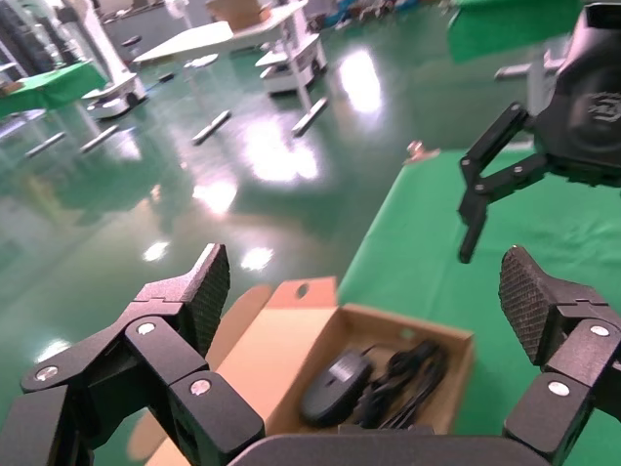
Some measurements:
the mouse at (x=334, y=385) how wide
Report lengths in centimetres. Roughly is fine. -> Approximately 6 centimetres.
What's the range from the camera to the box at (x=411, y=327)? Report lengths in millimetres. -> Approximately 514 millimetres.
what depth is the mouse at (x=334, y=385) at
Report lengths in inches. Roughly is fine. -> Approximately 20 inches.
